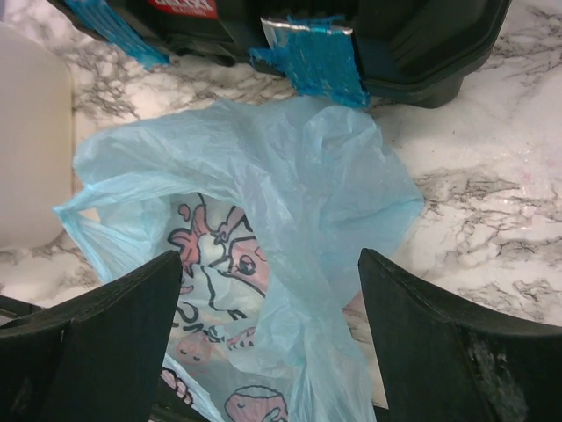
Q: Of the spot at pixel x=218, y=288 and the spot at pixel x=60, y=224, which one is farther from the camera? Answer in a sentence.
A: That would be the spot at pixel x=60, y=224.
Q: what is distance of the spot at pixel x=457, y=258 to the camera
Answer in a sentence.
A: Its depth is about 297 mm.
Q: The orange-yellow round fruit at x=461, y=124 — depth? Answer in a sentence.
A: No orange-yellow round fruit in view, so I can't say.
